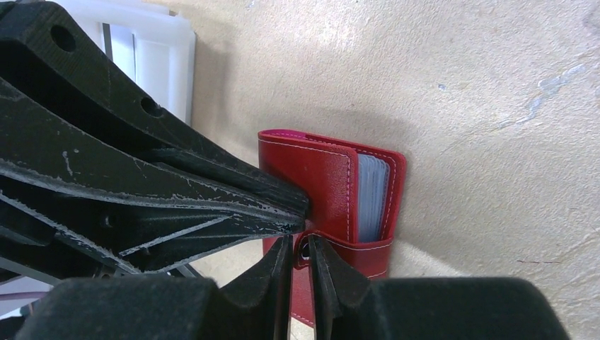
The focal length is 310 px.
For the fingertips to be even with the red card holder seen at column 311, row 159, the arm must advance 2.6 centimetres.
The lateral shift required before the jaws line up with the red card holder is 0.5 centimetres right.
